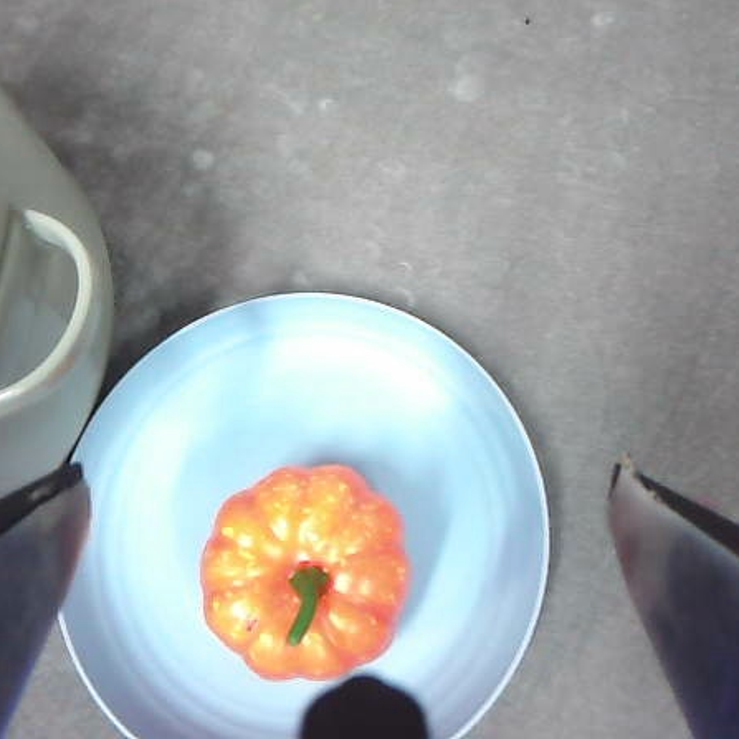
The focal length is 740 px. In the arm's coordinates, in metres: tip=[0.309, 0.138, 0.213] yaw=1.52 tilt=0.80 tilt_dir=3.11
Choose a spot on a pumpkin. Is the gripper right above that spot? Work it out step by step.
Pumpkin: at (306, 569)
Spot straight below the gripper: (358, 583)
Gap right in the image ≈ -0.019 m
Gap up in the image ≈ 0.005 m
Image right, in the arm's axes = (cos(yaw), sin(yaw)) = (cos(1.52), sin(1.52)) = (0.051, 0.999)
Image up, in the arm's axes = (-sin(yaw), cos(yaw)) = (-0.999, 0.051)
Move = gap right × image right + gap up × image up = -0.019 × (0.051, 0.999) + 0.005 × (-0.999, 0.051) = (-0.006, -0.019) m
New position = tip + move = (0.309, 0.138) + (-0.006, -0.019) = (0.303, 0.119) m
Distance to move = √((-0.006)² + (-0.019)²) = 0.01992 m
Lined up (within 0.02 m)? 0.01992 < 0.02, so yes
